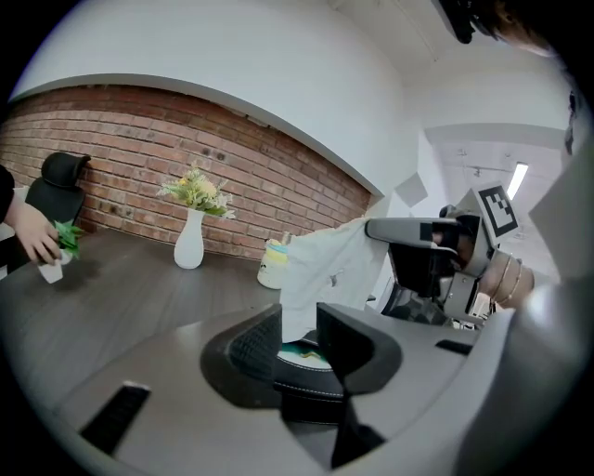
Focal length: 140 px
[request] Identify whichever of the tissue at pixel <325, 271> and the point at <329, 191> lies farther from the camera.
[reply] the point at <329, 191>
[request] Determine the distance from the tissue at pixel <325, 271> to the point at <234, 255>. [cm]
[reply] approximately 63.2 cm
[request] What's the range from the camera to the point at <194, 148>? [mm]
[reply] approximately 469 mm
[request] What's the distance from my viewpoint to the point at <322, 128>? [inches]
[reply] approximately 23.4 in
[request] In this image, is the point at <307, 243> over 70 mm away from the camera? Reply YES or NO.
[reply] YES
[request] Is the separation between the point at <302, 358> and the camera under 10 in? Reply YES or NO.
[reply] YES
